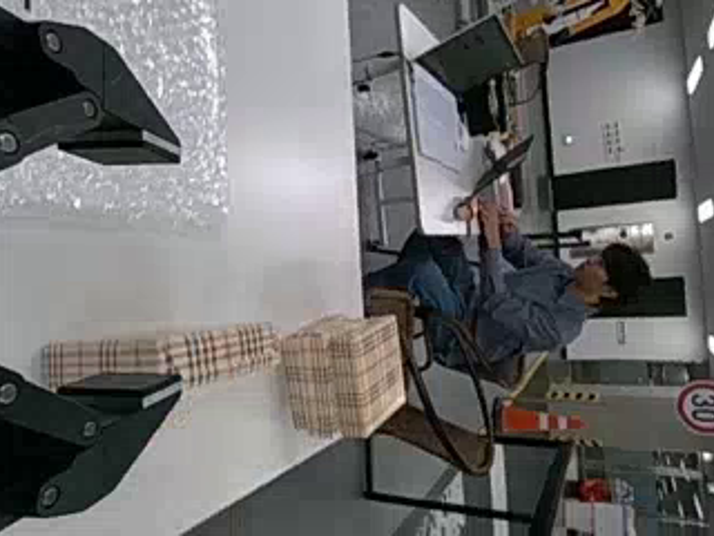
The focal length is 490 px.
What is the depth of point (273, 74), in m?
0.548
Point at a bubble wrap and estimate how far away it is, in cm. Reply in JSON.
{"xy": [163, 34], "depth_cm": 35.6}
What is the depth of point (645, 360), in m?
9.767
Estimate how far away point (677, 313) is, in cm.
949.6
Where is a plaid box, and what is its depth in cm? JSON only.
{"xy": [342, 356], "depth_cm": 48.5}
